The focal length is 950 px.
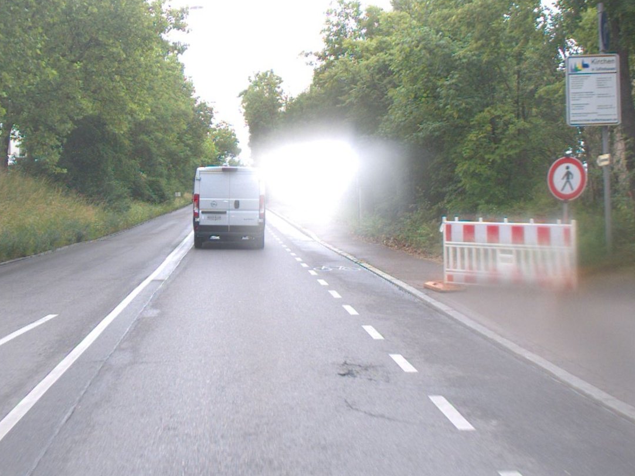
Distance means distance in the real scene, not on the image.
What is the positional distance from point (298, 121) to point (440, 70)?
40.2 metres

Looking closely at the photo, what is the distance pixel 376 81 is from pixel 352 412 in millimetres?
23639

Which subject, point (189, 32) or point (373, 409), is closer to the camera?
point (373, 409)

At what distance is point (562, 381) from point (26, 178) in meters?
36.0

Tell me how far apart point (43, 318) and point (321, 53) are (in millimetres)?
30424

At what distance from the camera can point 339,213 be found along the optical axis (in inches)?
1637

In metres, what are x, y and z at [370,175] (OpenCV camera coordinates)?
(2.10, -2.35, 37.48)

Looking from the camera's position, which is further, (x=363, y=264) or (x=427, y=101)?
(x=427, y=101)

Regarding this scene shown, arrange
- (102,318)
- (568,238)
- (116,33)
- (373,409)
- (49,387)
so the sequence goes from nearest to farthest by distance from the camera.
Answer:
(373,409) < (49,387) < (102,318) < (568,238) < (116,33)

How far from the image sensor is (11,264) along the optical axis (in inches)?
815

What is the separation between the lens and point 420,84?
79.8 feet

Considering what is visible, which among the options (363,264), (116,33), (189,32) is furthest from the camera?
(189,32)

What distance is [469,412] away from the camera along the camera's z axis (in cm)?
689

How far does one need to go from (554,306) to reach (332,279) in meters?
4.99

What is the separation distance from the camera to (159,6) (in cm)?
3772

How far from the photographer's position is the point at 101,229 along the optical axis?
35553mm

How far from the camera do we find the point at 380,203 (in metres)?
32.5

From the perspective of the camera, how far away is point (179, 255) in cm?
2249

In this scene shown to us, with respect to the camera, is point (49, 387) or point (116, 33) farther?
point (116, 33)

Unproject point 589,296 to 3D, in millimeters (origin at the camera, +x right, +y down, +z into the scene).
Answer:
(3764, 765, 13474)

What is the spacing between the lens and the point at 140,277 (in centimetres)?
1686

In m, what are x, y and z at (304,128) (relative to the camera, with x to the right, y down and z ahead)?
(-0.87, -6.58, 59.18)

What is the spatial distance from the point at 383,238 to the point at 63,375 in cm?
2097
